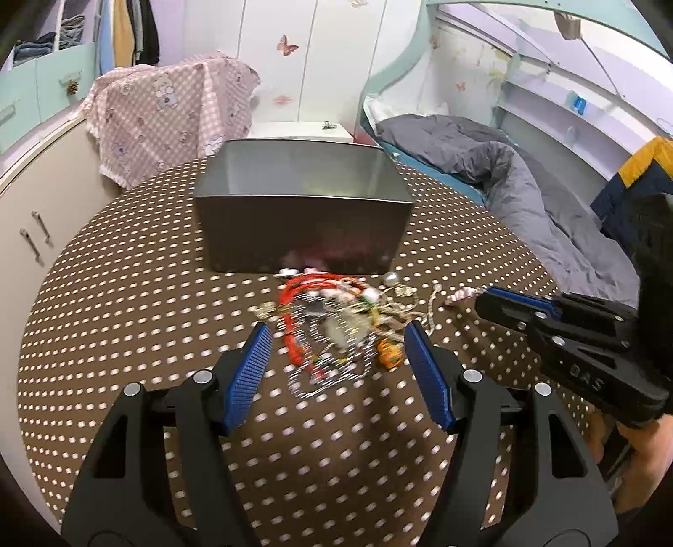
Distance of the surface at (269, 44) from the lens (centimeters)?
101.4 centimetres
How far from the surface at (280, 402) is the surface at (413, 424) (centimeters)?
7.5 centimetres
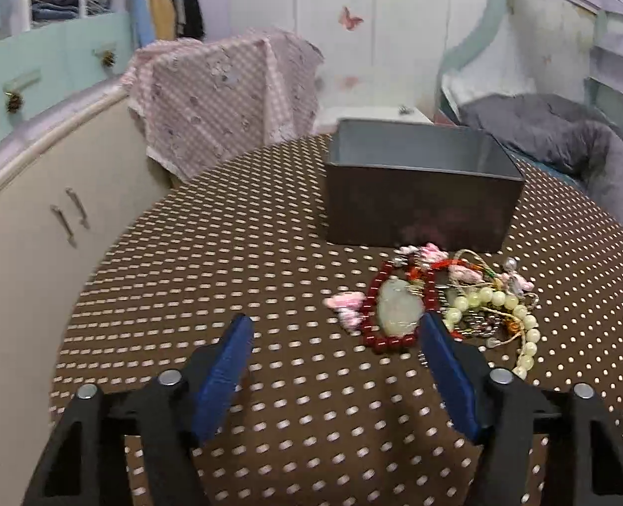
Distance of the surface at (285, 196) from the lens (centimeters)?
28.5 centimetres
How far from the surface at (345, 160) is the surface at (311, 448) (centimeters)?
23.3 centimetres
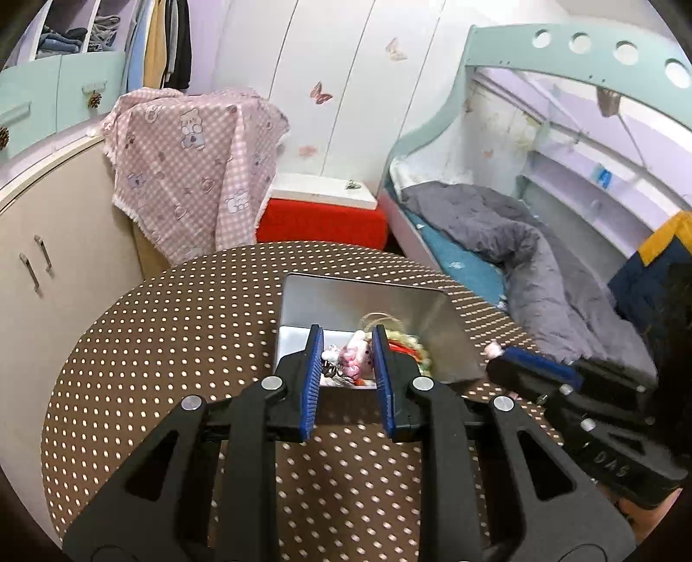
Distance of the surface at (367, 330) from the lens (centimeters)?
23.9 centimetres
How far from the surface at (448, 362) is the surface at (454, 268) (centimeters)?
81.7 centimetres
